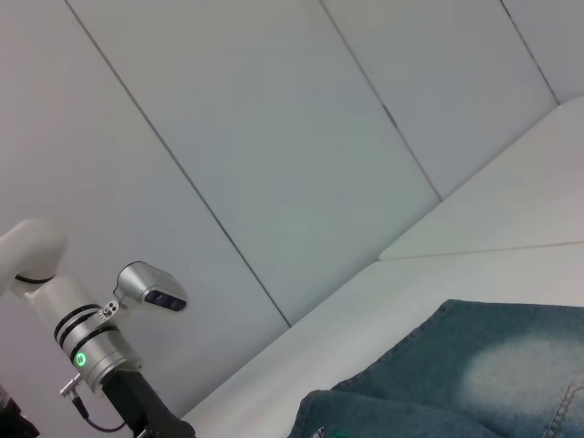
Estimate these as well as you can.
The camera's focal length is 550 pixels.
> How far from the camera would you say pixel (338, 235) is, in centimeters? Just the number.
100.6
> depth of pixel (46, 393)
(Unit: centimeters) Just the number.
81.9
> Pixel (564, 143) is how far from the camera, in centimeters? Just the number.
96.2
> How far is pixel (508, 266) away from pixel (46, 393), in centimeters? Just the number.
67.0
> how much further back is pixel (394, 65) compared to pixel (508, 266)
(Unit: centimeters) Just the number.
40.3
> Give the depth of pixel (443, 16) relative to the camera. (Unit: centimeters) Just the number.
110.8
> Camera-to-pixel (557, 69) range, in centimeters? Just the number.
117.0
